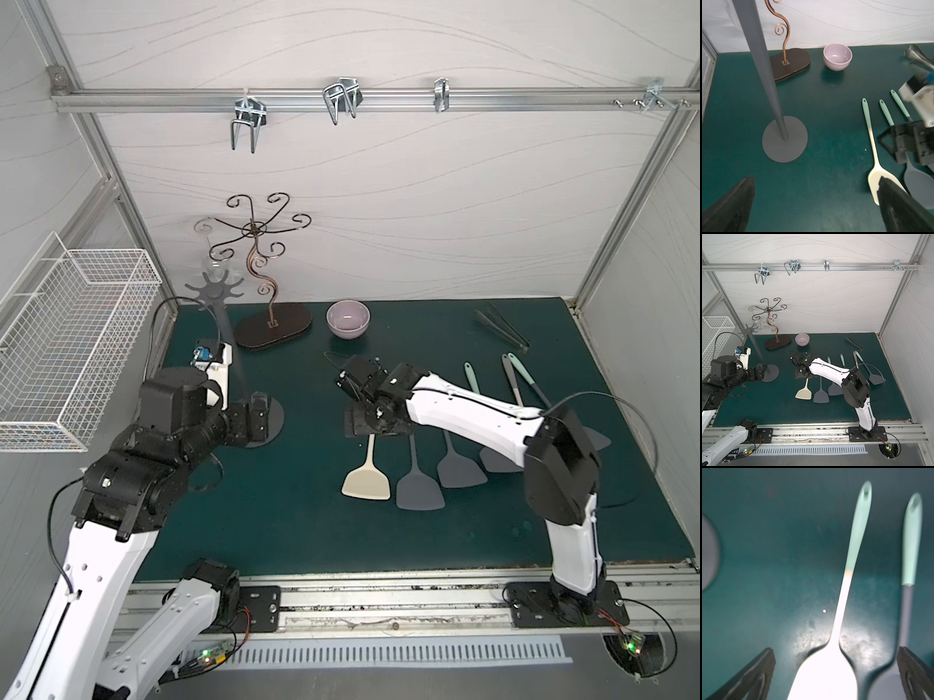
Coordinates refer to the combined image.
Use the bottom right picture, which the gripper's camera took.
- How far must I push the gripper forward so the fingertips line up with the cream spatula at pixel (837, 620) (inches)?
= 3.7
